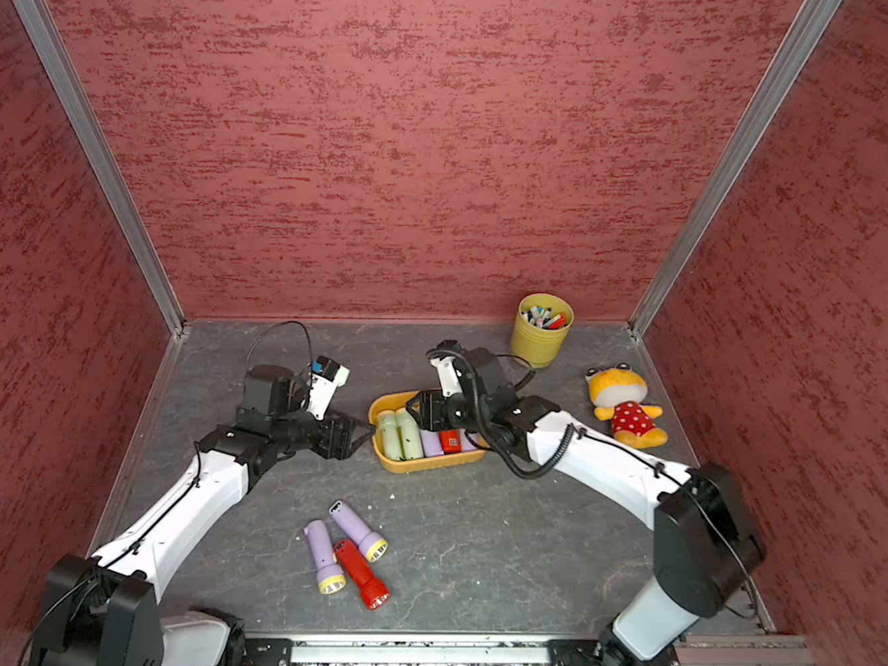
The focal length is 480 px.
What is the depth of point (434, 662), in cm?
76.8
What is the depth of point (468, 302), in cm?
122.2
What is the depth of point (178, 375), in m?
1.136
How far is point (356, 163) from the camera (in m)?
0.935
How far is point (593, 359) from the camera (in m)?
1.164
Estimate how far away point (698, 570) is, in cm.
45.4
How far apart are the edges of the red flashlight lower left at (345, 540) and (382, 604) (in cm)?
12.1
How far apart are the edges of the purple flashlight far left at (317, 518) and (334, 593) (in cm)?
12.8
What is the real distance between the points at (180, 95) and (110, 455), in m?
0.701
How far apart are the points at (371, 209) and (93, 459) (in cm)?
73.9
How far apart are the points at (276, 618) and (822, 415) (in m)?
0.925
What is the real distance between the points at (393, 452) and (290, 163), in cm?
59.7
